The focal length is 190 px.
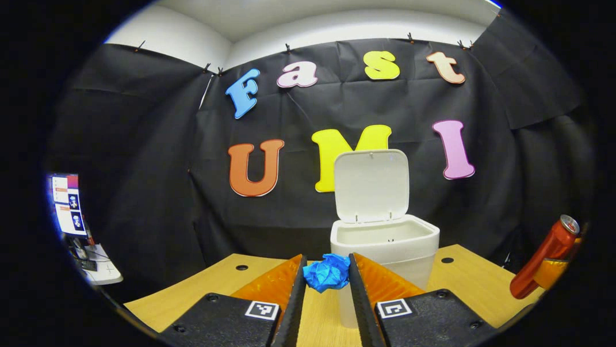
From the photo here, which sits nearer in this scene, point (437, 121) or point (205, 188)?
point (437, 121)

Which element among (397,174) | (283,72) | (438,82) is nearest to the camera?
(397,174)

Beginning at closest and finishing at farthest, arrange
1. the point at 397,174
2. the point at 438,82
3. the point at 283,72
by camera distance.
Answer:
the point at 397,174, the point at 438,82, the point at 283,72

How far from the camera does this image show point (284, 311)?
0.062 m

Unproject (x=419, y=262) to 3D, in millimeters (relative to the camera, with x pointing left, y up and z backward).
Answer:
(-174, -162, -221)

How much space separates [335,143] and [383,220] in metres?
0.472

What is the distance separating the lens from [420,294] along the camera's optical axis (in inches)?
2.17

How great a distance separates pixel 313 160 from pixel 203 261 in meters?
0.883

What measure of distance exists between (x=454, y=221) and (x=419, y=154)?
1.308 feet

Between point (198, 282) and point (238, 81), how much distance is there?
1164mm

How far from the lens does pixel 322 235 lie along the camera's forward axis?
2.444ft

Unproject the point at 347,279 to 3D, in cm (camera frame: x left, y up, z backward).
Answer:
(-2.5, -8.3, -10.5)

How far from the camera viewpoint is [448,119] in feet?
2.144

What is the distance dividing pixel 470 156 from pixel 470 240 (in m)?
0.465

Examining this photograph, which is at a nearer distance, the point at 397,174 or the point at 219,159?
the point at 397,174

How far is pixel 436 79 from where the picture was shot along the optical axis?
2.219 ft

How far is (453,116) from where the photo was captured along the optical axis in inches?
25.30

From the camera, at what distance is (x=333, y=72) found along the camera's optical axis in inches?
32.91

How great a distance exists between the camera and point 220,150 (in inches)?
34.51

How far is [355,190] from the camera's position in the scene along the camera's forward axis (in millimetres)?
429

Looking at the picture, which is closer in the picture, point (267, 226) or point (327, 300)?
point (327, 300)

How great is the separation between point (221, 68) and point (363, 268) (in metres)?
1.414

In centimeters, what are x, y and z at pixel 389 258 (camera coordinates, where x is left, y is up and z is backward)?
(-12.0, -14.7, -23.1)
